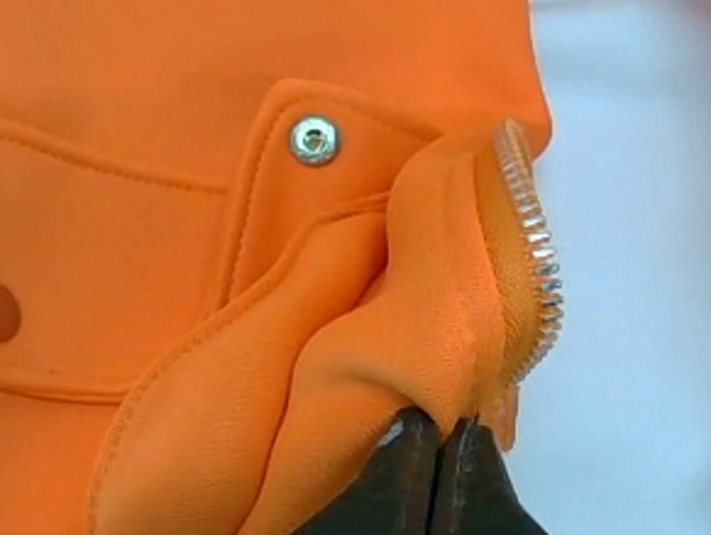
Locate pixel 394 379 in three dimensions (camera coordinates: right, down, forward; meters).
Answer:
(0.006, 0.016, 0.137)

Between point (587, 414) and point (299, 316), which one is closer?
point (299, 316)

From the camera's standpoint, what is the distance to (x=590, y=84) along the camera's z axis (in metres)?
0.36

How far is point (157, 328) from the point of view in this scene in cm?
27.2

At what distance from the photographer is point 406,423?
0.14 m

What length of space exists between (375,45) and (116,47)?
0.261ft

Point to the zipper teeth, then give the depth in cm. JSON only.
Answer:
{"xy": [533, 243], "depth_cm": 14.9}

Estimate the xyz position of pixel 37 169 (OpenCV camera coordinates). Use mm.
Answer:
(-82, -25, 267)

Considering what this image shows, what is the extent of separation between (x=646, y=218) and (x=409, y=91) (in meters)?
0.11

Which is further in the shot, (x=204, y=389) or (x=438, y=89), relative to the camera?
(x=438, y=89)

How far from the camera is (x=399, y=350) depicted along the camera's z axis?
0.14 metres

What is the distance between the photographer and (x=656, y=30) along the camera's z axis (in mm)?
375

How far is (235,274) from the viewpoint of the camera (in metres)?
0.28

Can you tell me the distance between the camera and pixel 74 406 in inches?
10.25

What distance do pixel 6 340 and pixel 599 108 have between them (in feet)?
0.73

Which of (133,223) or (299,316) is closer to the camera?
(299,316)

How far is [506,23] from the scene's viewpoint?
32.8cm

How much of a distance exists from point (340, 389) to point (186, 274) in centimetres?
14.2
